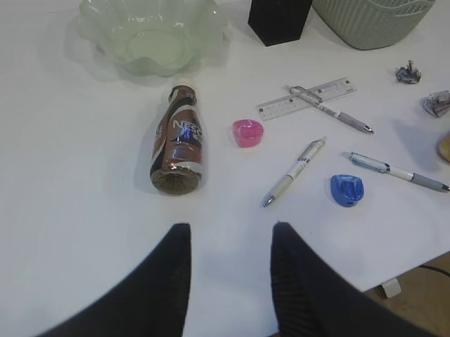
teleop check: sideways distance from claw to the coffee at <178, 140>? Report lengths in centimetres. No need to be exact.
Approximately 6 cm left.
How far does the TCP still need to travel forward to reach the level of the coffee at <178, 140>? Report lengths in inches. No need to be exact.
11 in from the fingertips.
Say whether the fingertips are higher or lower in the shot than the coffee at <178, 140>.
The fingertips are lower in the shot.
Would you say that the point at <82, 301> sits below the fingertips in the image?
Yes.
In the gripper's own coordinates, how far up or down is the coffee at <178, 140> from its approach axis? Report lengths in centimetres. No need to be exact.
The gripper should go 5 cm down.
